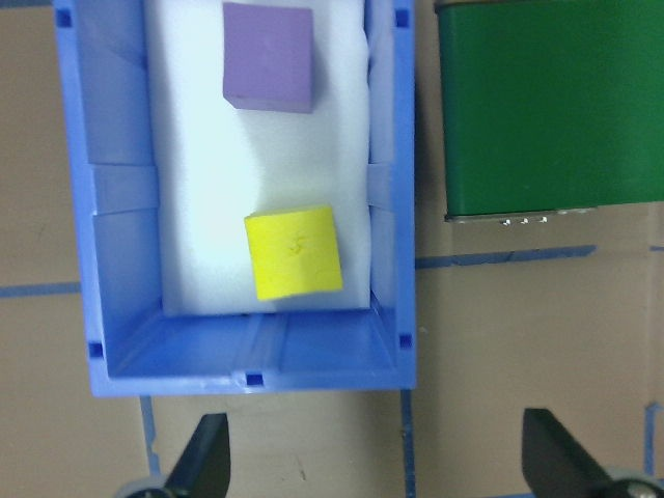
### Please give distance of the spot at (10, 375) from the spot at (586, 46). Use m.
0.553

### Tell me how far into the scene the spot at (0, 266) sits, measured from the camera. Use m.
0.424

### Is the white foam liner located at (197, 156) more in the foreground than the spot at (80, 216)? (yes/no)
No

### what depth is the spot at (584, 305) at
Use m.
0.449

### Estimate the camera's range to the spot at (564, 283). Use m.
0.446

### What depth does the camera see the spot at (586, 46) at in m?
0.346

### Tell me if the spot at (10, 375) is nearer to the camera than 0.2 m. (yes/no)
No

